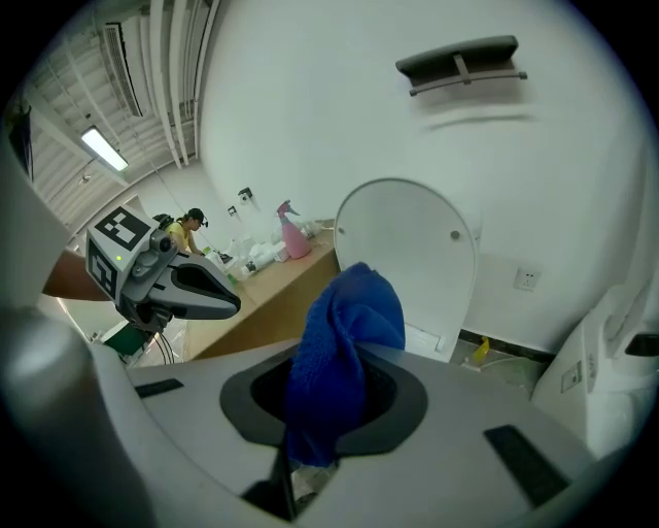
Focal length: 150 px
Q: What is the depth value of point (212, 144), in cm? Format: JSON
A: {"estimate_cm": 154.4}
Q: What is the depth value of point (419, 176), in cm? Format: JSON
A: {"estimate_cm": 41.8}
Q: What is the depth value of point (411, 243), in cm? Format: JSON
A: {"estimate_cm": 29.5}
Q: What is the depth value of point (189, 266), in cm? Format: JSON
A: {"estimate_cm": 16.4}
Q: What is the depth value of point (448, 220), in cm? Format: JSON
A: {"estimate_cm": 21.8}
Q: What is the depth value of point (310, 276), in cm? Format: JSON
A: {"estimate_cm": 47.3}
